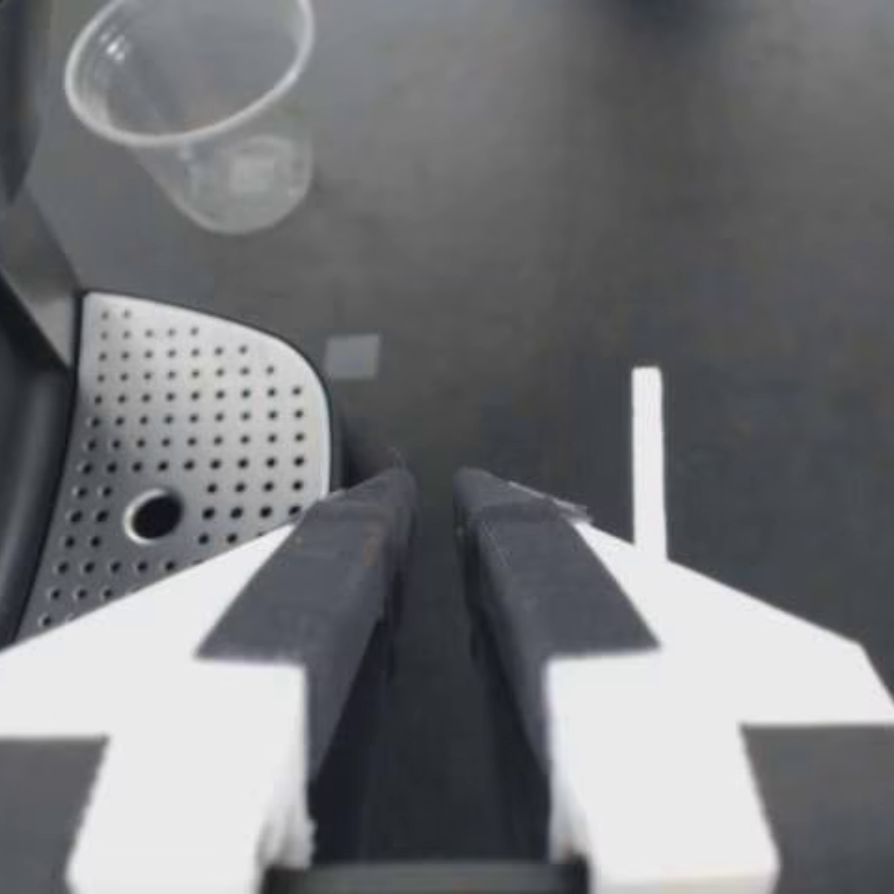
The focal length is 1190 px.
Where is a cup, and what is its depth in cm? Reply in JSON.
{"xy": [189, 82], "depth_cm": 51.3}
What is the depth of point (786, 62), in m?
0.49
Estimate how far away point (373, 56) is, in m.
0.55
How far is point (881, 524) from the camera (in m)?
0.38
